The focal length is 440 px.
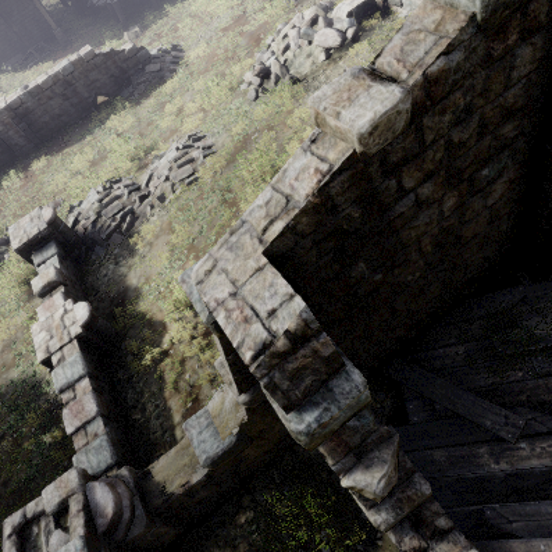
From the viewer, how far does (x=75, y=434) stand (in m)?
9.19

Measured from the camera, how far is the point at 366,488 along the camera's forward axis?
192 inches

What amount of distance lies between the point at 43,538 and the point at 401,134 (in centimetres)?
726

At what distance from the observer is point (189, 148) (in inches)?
610

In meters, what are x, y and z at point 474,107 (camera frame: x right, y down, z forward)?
(2.07, -1.78, 4.76)

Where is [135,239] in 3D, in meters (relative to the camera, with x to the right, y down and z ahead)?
(-4.61, -1.20, 14.12)

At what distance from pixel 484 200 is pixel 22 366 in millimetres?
12522

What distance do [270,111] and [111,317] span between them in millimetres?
8264

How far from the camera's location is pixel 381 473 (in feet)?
15.9

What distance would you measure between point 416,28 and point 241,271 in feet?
9.40

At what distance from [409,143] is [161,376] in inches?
323

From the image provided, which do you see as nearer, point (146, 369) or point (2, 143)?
point (146, 369)

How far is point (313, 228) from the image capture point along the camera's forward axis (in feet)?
15.1

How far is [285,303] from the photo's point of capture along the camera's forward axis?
13.0 ft

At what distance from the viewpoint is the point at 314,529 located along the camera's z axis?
750cm

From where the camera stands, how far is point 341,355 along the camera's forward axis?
14.6ft

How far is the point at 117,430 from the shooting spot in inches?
377

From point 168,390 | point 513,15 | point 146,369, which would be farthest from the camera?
point 146,369

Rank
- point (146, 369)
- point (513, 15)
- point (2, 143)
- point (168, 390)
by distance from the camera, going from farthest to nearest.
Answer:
point (2, 143) > point (146, 369) > point (168, 390) > point (513, 15)

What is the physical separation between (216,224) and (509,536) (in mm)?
9468

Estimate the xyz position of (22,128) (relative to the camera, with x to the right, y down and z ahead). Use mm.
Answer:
(-12148, -7079, 20020)

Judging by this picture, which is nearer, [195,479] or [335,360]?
[335,360]
